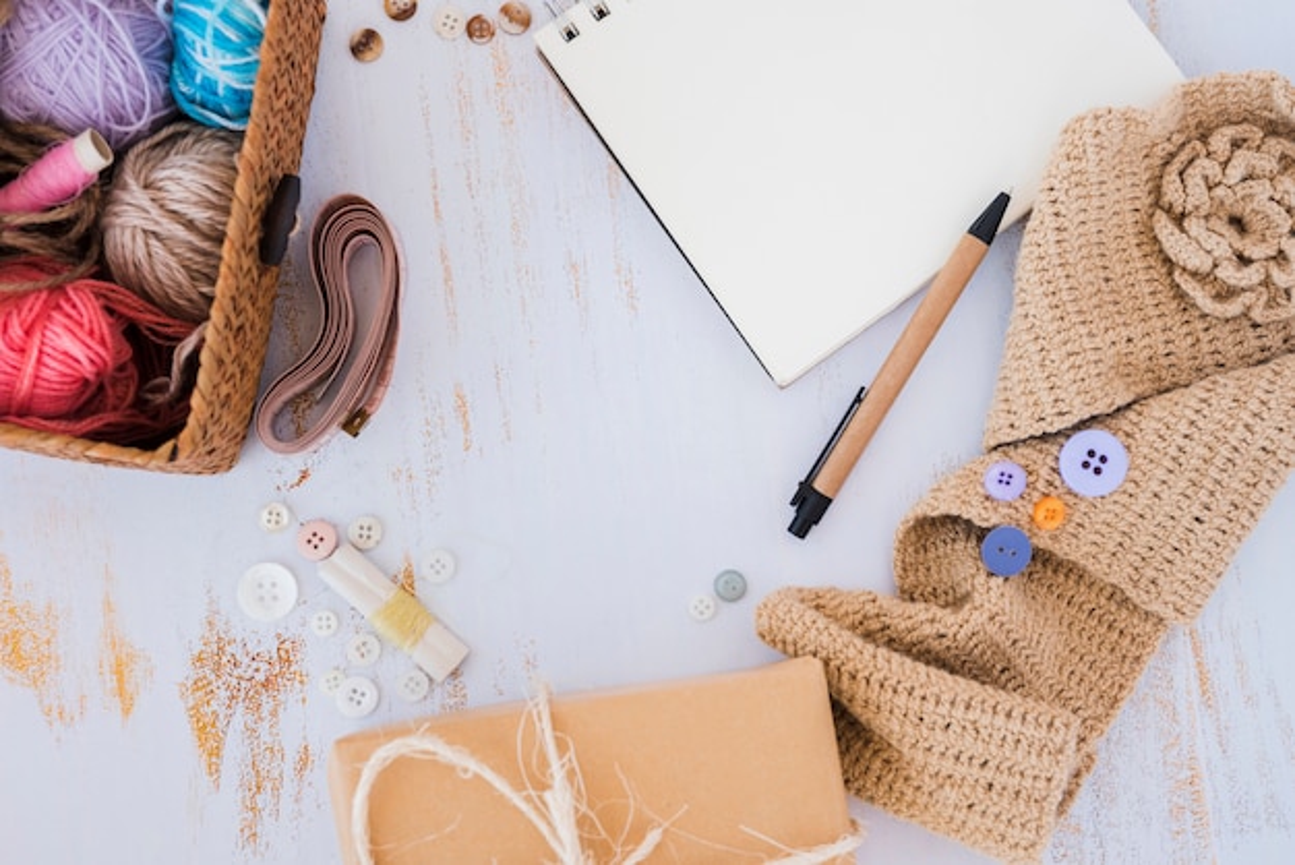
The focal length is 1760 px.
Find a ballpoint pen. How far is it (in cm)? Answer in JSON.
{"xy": [892, 371], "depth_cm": 61.7}
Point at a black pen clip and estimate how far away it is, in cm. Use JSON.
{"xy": [828, 450], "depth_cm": 62.4}
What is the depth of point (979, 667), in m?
0.608
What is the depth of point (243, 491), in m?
0.621
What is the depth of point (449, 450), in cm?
62.5
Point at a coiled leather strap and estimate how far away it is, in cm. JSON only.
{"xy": [342, 332], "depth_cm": 61.5}
